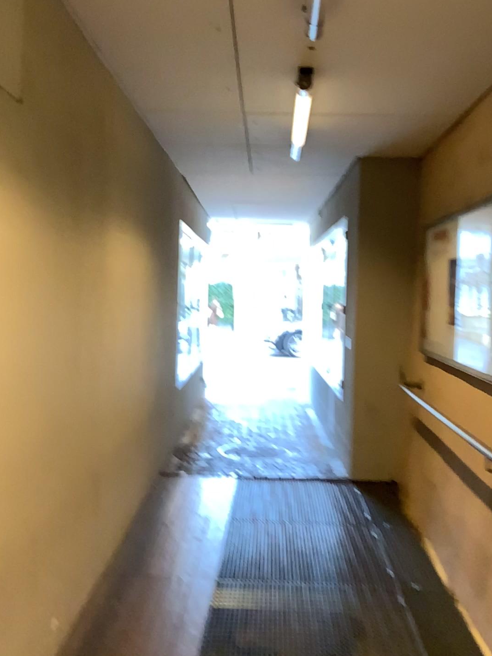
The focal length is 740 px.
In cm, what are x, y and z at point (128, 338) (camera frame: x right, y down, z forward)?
(-72, 6, 454)

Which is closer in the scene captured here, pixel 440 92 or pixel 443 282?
pixel 440 92

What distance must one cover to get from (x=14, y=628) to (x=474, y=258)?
271 cm

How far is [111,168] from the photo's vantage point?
12.7 feet

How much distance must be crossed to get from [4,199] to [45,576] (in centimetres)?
140

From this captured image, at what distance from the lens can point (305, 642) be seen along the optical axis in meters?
3.20

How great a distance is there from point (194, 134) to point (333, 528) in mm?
2739

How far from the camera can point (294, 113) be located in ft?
14.0

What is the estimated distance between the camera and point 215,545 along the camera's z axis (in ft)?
14.2

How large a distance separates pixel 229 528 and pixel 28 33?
10.4ft

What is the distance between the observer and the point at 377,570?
13.3 ft

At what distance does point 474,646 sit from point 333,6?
106 inches

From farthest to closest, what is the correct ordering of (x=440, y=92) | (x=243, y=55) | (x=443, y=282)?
(x=443, y=282)
(x=440, y=92)
(x=243, y=55)

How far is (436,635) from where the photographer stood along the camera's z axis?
3.29m

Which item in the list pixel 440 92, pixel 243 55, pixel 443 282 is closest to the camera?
pixel 243 55

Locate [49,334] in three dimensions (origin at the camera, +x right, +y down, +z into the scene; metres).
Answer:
(-0.74, 0.03, 2.79)

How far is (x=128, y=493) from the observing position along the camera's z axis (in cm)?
462

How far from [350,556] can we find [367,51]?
273 centimetres

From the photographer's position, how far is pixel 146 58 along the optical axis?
3383mm

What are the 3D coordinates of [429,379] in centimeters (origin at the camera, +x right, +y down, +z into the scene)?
(121, 34, 485)

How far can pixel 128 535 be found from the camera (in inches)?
176
